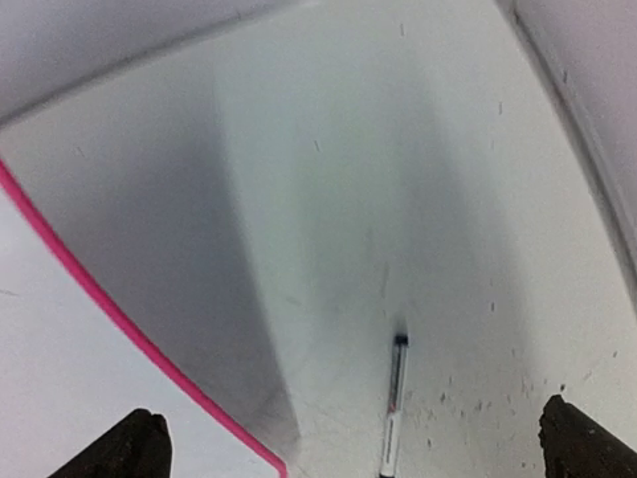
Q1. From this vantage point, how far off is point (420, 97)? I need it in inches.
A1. 15.7 inches.

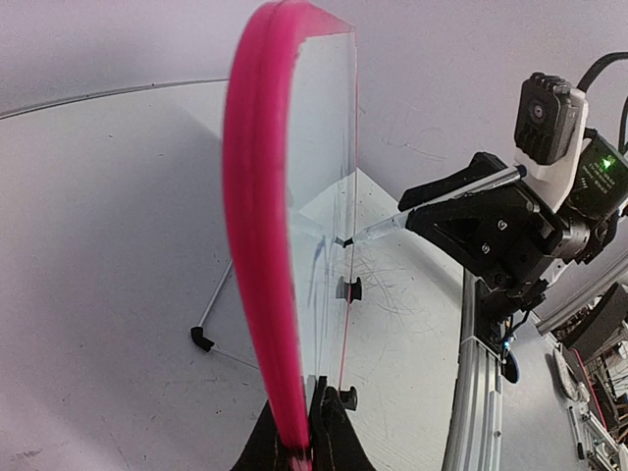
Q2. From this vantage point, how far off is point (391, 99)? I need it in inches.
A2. 27.9 inches.

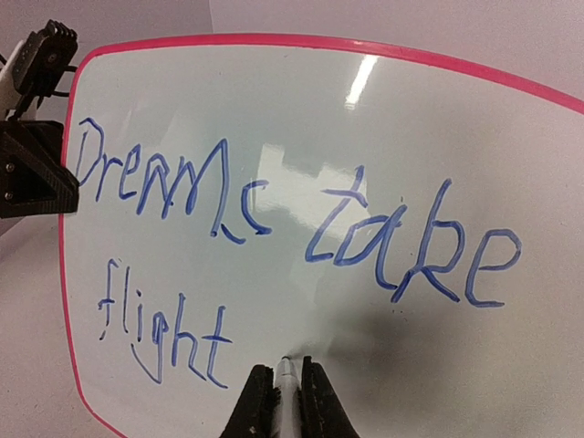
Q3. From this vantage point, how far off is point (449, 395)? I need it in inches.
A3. 4.4 inches.

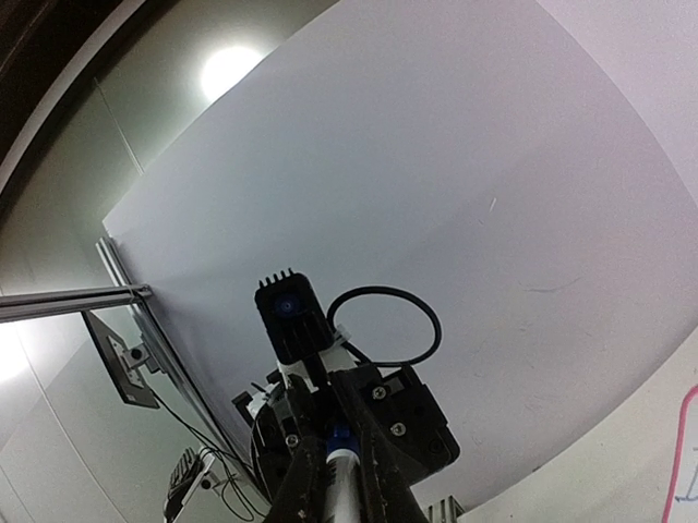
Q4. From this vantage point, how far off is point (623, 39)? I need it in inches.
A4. 17.5 inches.

